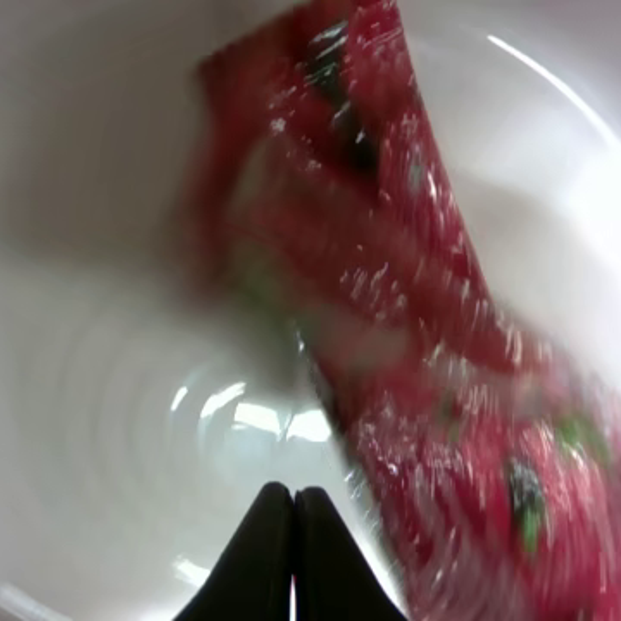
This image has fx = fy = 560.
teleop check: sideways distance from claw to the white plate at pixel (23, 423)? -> 2.1 inches left
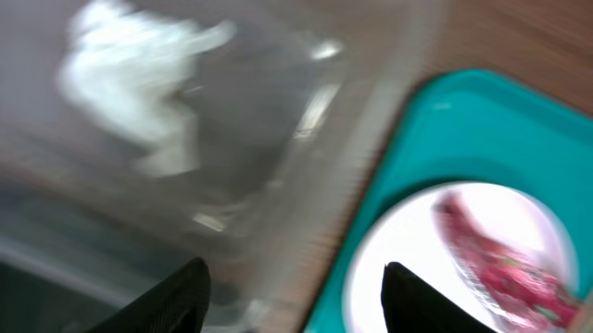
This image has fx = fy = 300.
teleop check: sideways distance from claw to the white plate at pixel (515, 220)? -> 7.0 inches right
